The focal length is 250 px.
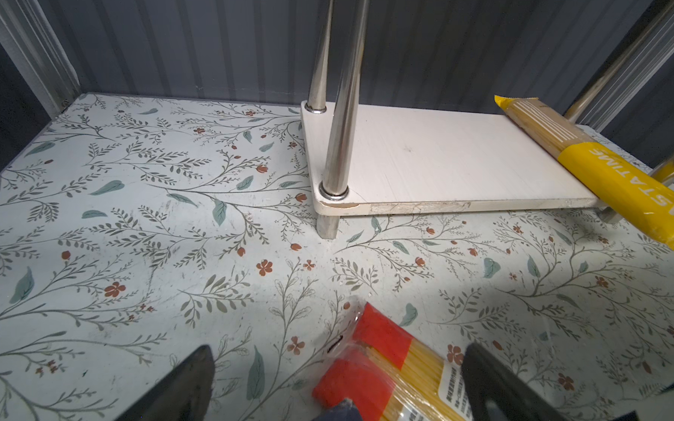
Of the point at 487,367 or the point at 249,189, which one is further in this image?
the point at 249,189

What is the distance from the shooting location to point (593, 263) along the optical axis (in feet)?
1.092

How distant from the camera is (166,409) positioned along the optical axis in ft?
0.223

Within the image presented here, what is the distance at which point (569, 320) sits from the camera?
27.1 cm

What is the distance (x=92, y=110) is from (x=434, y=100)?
0.635 m

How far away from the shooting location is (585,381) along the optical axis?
0.758 ft

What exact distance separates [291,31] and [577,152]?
474mm

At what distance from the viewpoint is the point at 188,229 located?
0.275 meters

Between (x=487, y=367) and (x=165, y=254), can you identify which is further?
(x=165, y=254)

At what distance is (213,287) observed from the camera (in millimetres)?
238

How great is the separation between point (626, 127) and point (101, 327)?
106.3 centimetres

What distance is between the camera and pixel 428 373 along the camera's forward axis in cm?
19.3

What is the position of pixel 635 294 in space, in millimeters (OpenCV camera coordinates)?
(370, 97, 309)

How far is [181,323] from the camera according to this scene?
214 millimetres

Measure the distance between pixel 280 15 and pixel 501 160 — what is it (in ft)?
1.343

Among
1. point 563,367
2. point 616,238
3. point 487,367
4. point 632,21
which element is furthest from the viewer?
point 632,21

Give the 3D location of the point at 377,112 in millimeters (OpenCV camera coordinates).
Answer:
(61, -136, 379)
